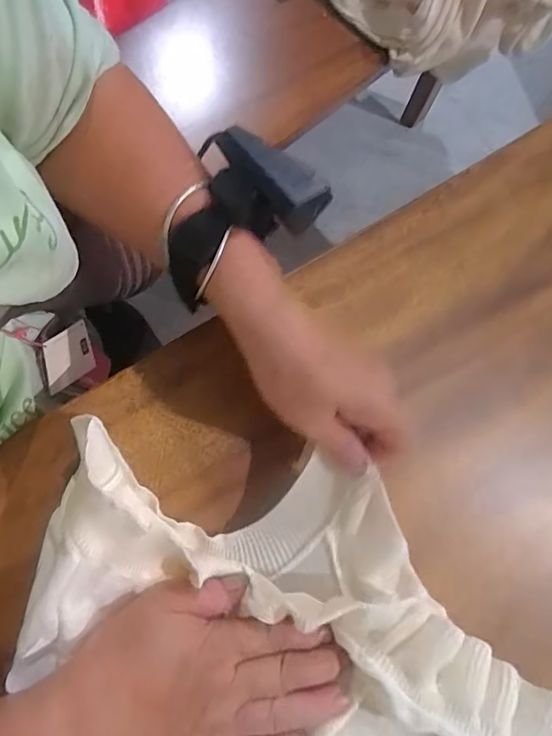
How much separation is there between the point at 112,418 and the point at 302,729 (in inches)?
7.87

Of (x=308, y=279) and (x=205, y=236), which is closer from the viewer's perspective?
(x=205, y=236)

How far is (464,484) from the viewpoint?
1.264 ft

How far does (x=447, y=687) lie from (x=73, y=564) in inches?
8.38

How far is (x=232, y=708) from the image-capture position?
28.1 centimetres

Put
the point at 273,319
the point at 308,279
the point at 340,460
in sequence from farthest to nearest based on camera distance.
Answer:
the point at 308,279 > the point at 340,460 > the point at 273,319

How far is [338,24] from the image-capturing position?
74.8 centimetres

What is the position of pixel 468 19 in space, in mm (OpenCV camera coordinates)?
(247, -484, 711)

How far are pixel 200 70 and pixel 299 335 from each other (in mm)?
739

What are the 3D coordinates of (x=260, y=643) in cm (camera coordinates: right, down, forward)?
(-1.6, 14.8, 29.6)

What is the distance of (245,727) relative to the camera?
0.937ft

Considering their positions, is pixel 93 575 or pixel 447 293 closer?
pixel 93 575

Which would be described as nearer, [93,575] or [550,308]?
[93,575]

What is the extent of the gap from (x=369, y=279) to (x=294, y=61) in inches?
22.96

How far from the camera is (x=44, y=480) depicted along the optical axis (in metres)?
0.282

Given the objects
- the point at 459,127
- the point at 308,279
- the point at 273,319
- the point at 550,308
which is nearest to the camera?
the point at 273,319

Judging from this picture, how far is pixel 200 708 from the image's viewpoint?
0.887 ft

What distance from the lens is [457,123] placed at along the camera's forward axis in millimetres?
1384

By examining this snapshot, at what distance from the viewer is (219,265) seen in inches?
10.44

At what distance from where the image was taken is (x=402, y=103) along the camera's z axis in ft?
3.998

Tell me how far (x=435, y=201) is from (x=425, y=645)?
0.947 feet

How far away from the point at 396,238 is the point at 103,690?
0.331 meters

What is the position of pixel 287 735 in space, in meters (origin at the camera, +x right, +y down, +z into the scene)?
(-0.002, 0.194, 0.299)
